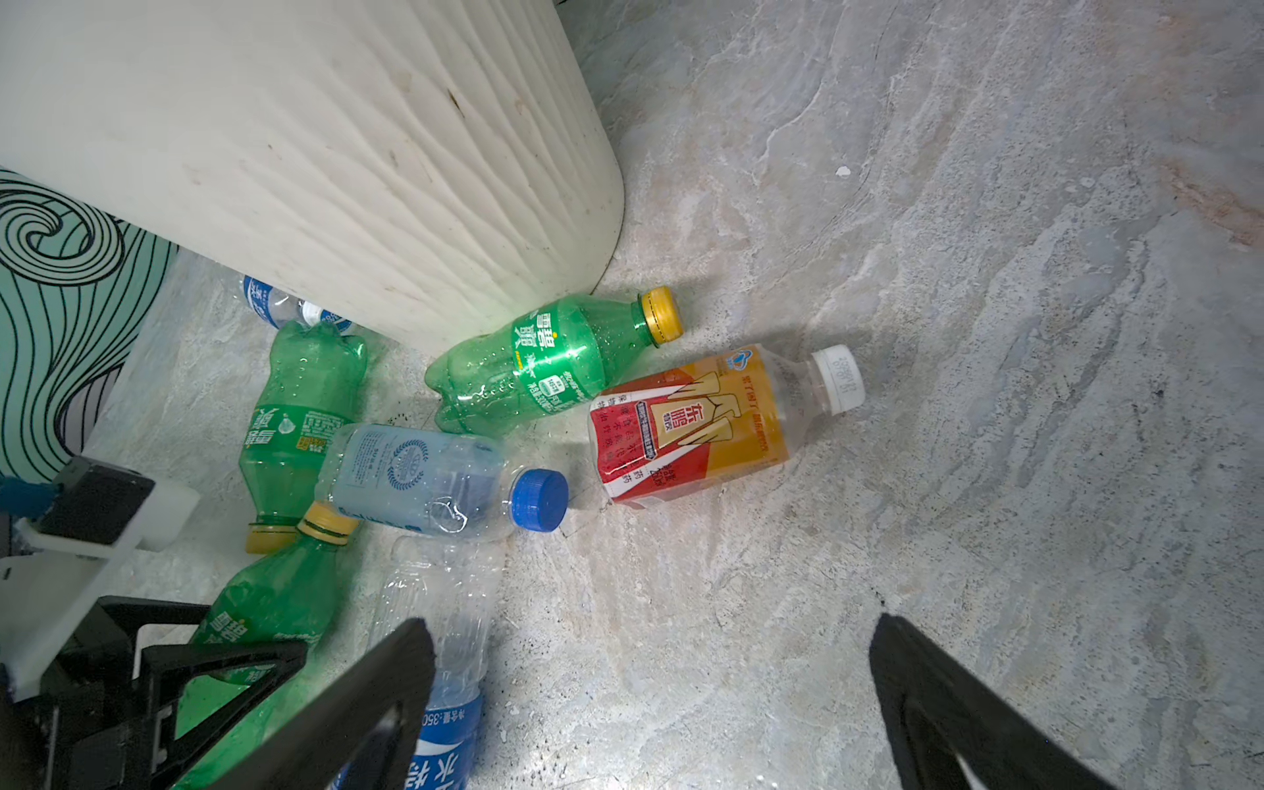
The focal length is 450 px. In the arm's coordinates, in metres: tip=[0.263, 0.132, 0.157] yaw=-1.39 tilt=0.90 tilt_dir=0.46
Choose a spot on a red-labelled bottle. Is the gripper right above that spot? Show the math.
Red-labelled bottle: pixel (690, 423)
Going straight down, the gripper lands at: (742, 604)
Offset right in the picture ≈ -0.009 m
Offset up in the picture ≈ 0.074 m
Picture right, in the arm's axes = (cos(yaw), sin(yaw)) = (cos(-1.39), sin(-1.39)) = (0.180, -0.984)
Picture up, in the arm's axes = (-sin(yaw), cos(yaw)) = (0.984, 0.180)
Move = offset right · picture right + offset up · picture up = -0.009 · (0.180, -0.984) + 0.074 · (0.984, 0.180) = (0.071, 0.022) m
New position = tip + move = (0.263, 0.132) + (0.071, 0.022) = (0.334, 0.154) m
Length of the move = √(0.071² + 0.022²) = 0.074 m
Lined up (within 0.02 m)? 0.074 ≥ 0.02, so no
